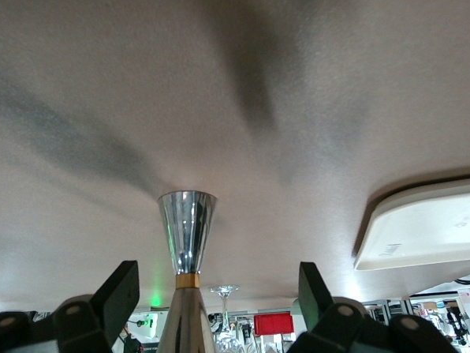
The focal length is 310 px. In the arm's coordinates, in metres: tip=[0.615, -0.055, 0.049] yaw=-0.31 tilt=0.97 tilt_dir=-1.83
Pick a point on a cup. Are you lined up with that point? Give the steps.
Cup: at (187, 230)
Spot straight below the gripper: (213, 189)
Gap right in the image ≈ -0.018 m
Gap up in the image ≈ -0.015 m
Image right, in the arm's axes = (cos(yaw), sin(yaw)) = (cos(-0.31), sin(-0.31)) = (0.952, -0.305)
Image up, in the arm's axes = (-sin(yaw), cos(yaw)) = (0.305, 0.952)
Move = gap right × image right + gap up × image up = -0.018 × (0.952, -0.305) + (-0.015) × (0.305, 0.952) = (-0.022, -0.009) m
Target = tip + move = (0.615, -0.055) + (-0.022, -0.009) = (0.593, -0.064) m
Distance to move = √((-0.022)² + (-0.009)²) = 0.024 m
Lined up (within 0.02 m)? 0.024 ≥ 0.02, so no
